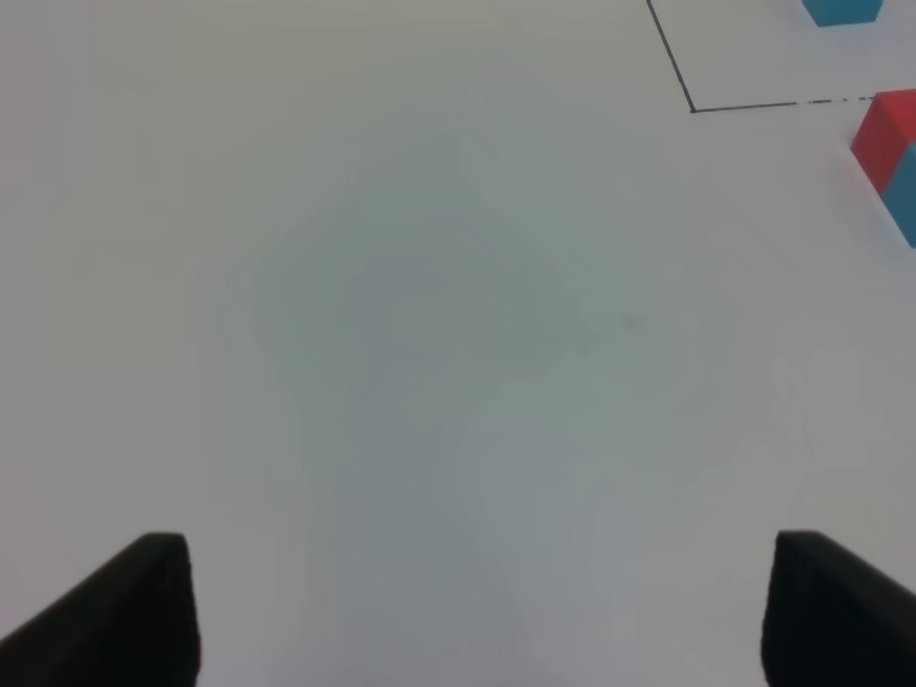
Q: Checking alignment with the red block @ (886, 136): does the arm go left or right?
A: Right
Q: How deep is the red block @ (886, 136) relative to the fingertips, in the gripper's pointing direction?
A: 14.5 in
